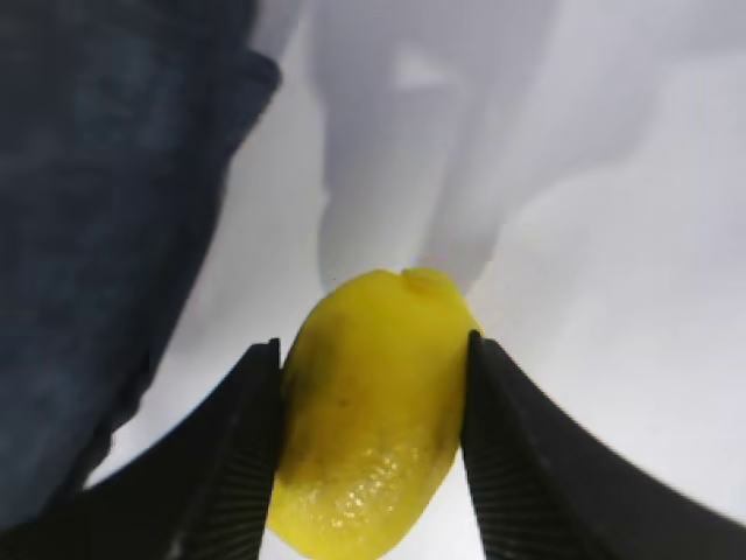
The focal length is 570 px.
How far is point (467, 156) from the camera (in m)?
0.17
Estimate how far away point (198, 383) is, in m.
0.21
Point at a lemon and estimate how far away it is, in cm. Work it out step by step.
Pixel: (373, 421)
Edge pixels: (287, 402), (461, 428)
Size in the image = √((461 − 287)² + (428 − 402)²) = 176 px
Physical size ≈ 3.5 cm
Depth = focal length × physical size ÷ size in the image = 570 × 3.5 ÷ 176 = 11.3 cm
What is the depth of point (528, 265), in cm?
16.7
